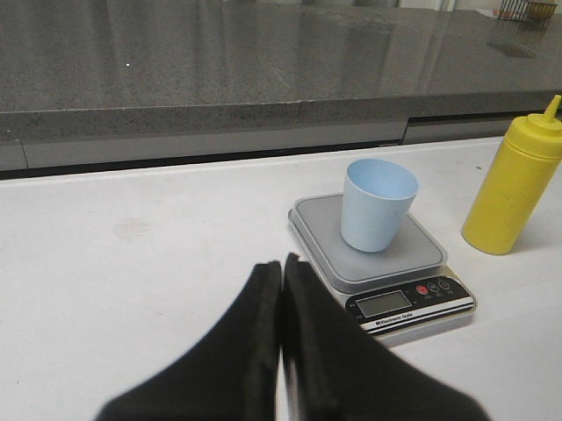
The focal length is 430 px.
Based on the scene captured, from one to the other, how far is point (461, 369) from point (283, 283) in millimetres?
361

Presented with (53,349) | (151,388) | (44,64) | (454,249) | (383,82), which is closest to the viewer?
(151,388)

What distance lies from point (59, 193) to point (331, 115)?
1.309 feet

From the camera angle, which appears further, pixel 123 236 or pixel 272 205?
pixel 272 205

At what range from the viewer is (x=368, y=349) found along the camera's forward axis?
0.246ft

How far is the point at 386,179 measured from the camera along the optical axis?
1.545ft

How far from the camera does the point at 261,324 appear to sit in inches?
3.37

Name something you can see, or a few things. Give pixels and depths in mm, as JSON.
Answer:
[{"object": "scale", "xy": [421, 254], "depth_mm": 478}]

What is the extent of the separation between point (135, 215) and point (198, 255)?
0.352 ft

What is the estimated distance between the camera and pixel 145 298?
1.430 ft

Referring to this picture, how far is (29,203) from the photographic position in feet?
1.76

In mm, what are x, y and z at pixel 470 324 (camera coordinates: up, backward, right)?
(-139, -452, 196)

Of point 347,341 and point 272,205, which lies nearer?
point 347,341

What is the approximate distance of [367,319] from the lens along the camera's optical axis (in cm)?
41.6

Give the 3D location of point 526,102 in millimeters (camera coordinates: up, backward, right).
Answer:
(163, -795, 448)

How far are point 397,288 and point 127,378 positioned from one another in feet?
0.89

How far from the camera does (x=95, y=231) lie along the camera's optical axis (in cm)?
50.8

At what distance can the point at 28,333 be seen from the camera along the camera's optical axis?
1.279ft
